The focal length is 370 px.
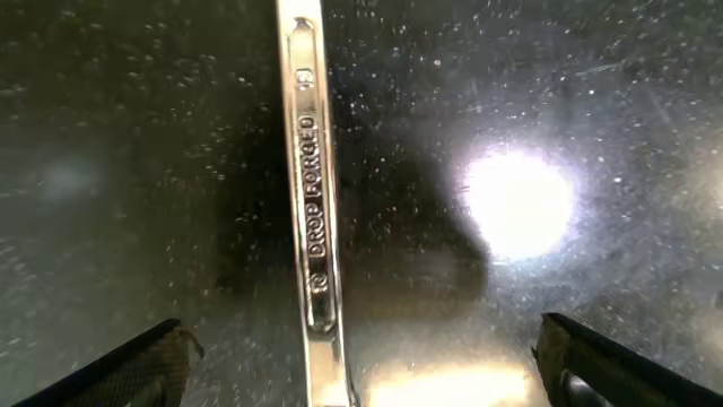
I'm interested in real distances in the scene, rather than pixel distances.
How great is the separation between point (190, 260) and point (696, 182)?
166mm

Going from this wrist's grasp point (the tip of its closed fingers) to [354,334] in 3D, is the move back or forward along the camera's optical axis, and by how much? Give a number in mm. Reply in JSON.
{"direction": "forward", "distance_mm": 31}

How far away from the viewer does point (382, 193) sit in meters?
0.116

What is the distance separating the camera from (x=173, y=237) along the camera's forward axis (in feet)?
0.387

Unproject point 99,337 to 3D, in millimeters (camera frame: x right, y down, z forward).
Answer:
(-88, 46, 126)

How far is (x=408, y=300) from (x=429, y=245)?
0.067 feet

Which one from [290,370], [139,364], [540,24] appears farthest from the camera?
[290,370]

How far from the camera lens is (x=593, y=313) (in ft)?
0.415

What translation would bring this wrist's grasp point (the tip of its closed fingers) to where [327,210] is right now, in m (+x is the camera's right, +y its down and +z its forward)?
(-0.009, -0.034, 0.020)

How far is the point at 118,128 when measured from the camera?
0.110 m

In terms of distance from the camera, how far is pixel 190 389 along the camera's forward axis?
130mm

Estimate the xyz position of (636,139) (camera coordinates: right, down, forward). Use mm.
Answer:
(89, -20, 114)

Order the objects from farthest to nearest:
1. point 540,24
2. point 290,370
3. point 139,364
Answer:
point 290,370
point 540,24
point 139,364

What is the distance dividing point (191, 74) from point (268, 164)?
34 millimetres

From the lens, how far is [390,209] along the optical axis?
11.8 cm

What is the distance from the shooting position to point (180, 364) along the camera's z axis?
0.096m

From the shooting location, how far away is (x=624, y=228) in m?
0.120

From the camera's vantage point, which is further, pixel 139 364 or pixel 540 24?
pixel 540 24

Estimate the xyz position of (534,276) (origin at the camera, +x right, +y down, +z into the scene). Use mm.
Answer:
(61, 24, 123)

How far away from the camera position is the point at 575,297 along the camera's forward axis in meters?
0.125

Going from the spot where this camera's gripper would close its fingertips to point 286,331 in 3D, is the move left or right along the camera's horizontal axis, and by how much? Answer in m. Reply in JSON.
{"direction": "left", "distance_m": 0.023}

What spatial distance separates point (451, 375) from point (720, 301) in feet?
0.314

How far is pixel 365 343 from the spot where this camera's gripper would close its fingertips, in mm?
35

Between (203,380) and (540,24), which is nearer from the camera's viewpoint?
(540,24)

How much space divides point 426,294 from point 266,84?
85 millimetres

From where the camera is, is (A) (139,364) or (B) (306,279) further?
(B) (306,279)

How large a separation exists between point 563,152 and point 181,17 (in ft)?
0.398
